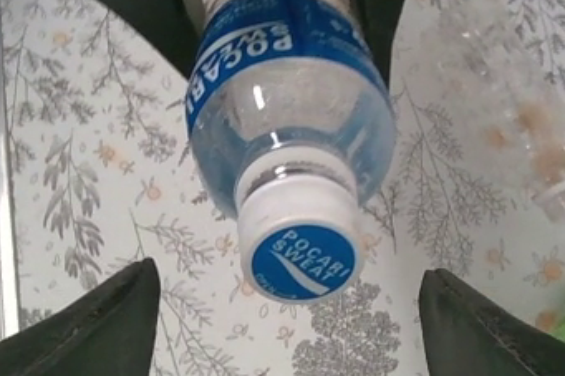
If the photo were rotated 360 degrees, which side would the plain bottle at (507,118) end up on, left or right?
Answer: Right.
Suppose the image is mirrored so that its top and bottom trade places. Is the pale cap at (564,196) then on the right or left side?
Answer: Right.
